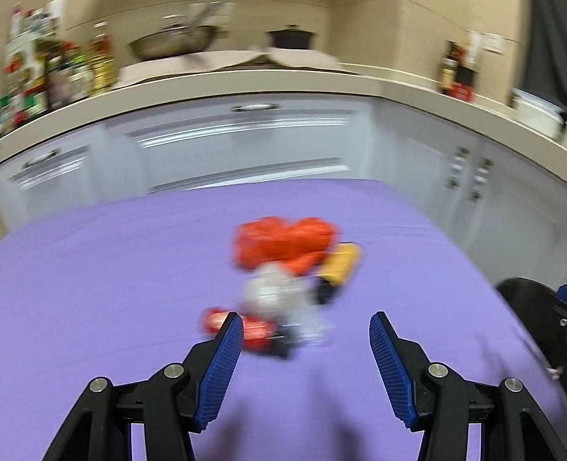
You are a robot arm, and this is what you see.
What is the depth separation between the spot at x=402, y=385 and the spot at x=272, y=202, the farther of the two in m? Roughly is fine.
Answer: 0.31 meters
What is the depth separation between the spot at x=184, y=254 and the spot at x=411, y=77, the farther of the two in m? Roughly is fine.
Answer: 0.54 meters
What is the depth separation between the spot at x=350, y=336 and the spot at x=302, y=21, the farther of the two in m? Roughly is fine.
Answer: 0.83 meters
